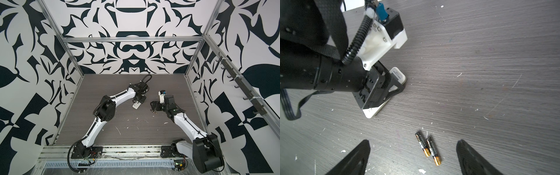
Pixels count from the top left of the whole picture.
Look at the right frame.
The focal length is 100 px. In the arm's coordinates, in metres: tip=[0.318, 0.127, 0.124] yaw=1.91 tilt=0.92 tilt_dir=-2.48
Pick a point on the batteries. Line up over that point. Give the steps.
Batteries: at (422, 145)
Spot straight below the gripper: (434, 137)
Error right in the picture: about -0.021 m
Error up in the picture: about -0.012 m
Picture right, in the arm's axes = (cos(yaw), sin(yaw)) = (cos(1.91), sin(1.91)) = (-0.333, 0.943)
Picture up, in the arm's axes = (-sin(yaw), cos(yaw)) = (-0.943, -0.333)
Move = error right * picture right + error up * picture up = -0.021 * (-0.333, 0.943) + (-0.012) * (-0.943, -0.333) = (0.018, -0.016) m
Goal = tip + move = (0.318, 0.127) + (0.018, -0.016) = (0.336, 0.111) m
Length of the move = sqrt(0.018^2 + (-0.016)^2) = 0.024 m
Lined up before the move (within 0.02 m)? 0.024 >= 0.02, so no
